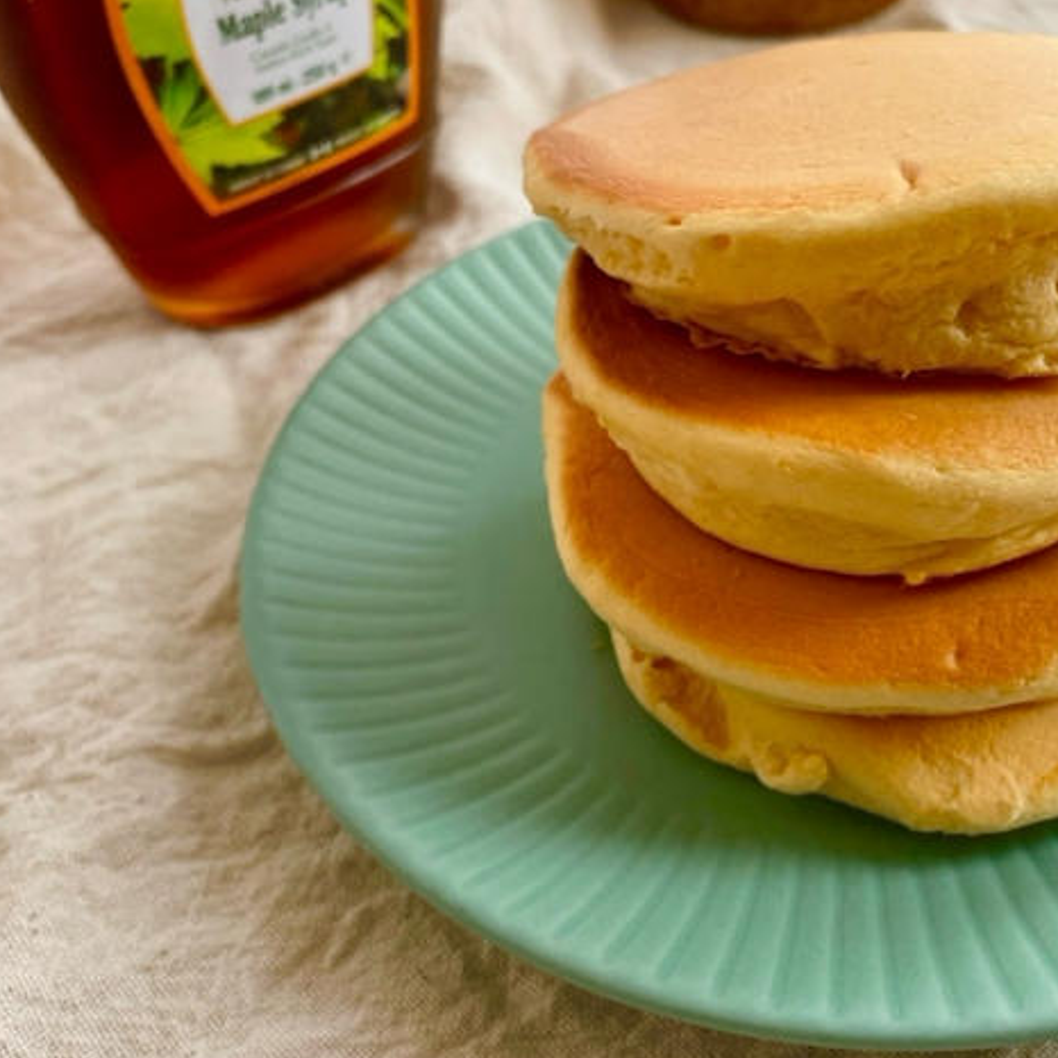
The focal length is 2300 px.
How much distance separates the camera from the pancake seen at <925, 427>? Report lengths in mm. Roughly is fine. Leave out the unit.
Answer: 286
